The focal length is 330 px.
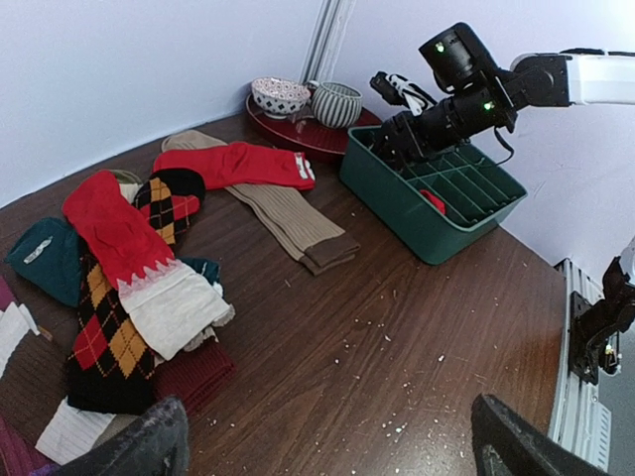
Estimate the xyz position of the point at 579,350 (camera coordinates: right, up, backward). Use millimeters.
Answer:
(398, -161, -403)

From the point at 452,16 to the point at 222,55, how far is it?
0.446 m

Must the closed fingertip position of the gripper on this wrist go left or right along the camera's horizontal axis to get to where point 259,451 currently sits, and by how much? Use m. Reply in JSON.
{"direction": "left", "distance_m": 0.055}

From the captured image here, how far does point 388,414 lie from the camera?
286 millimetres

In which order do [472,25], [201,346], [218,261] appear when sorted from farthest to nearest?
[472,25] > [218,261] > [201,346]

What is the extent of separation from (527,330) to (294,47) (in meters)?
0.697

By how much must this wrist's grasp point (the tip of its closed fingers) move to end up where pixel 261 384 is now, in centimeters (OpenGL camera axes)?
(-5.9, -6.8, -18.2)

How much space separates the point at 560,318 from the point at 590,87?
0.372 metres

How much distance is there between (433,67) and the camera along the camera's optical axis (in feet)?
1.084

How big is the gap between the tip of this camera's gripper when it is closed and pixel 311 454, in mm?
192

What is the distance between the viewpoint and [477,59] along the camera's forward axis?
29.9cm

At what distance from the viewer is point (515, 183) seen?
0.557 metres

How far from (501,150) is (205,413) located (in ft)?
2.210

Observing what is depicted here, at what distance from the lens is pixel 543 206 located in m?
0.594

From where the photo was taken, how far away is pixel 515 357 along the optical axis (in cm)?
37.5

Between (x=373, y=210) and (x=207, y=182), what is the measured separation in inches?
9.40

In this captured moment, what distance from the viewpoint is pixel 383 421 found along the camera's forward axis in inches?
11.00

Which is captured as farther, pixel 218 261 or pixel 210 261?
pixel 218 261

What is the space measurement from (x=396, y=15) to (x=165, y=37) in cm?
46.7

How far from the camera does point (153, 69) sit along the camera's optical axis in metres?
0.403

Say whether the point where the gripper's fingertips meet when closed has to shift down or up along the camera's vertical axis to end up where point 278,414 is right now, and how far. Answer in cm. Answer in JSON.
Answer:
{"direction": "down", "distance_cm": 9.0}

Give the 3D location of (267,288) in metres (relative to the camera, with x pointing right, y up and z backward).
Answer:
(-0.063, -0.043, -0.349)

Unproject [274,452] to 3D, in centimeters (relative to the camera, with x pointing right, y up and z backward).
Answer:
(-4.3, -16.7, -23.6)

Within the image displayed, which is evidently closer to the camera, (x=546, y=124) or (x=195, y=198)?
(x=195, y=198)

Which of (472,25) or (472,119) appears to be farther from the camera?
(472,25)

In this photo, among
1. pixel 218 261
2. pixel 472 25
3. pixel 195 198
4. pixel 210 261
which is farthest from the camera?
pixel 472 25

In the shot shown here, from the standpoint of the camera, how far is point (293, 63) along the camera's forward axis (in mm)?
668
